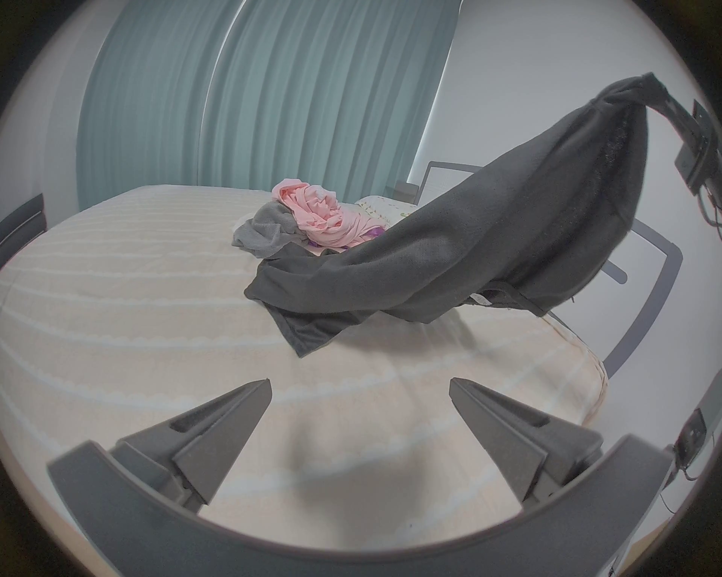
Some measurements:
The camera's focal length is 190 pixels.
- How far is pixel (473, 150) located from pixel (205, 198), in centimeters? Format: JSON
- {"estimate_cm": 141.0}
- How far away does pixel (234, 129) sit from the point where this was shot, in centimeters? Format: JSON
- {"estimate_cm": 99.6}
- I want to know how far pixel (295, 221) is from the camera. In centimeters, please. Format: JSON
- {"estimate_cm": 42.0}
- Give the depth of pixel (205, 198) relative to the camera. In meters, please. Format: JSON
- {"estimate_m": 0.691}
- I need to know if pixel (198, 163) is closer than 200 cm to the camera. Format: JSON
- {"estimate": true}
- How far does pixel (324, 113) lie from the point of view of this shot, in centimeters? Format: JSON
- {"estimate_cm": 110.9}
